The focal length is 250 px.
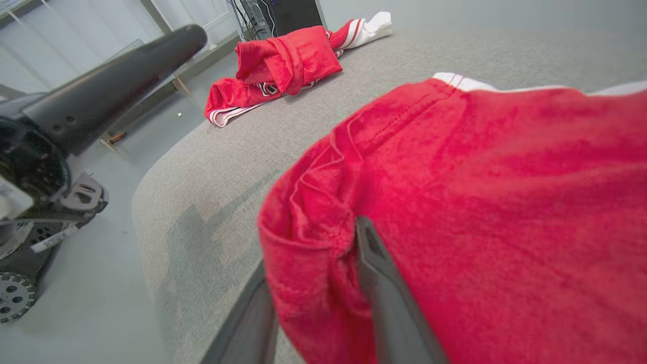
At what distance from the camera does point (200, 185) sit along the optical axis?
0.28 meters

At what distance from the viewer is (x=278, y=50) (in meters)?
0.31

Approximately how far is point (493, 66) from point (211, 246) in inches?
11.60

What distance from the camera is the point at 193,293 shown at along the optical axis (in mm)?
194

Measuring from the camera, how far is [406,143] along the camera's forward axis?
13.1 cm

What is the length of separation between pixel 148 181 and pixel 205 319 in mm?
286

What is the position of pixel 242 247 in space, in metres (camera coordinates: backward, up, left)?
(-0.196, -0.036, 0.064)

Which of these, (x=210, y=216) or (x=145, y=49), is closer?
(x=145, y=49)

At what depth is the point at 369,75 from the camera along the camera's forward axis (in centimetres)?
28.7

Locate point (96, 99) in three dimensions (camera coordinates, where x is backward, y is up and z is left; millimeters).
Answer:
(-100, 42, 93)

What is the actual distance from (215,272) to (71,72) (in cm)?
226.3

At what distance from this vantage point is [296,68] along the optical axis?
298 mm

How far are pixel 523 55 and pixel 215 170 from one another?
327mm

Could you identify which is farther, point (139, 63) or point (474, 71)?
point (474, 71)

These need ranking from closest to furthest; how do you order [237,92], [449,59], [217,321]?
[217,321], [449,59], [237,92]

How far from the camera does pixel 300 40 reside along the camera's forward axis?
12.74 inches

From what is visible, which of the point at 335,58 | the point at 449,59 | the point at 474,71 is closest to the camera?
the point at 474,71

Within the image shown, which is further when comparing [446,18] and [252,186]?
[446,18]

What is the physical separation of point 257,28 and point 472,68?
5.731 ft

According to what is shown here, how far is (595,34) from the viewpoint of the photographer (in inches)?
8.24

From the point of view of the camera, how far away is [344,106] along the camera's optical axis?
0.26 m

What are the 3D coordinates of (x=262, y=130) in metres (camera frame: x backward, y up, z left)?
(-0.298, 0.085, 0.072)

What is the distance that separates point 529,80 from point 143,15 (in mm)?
2371
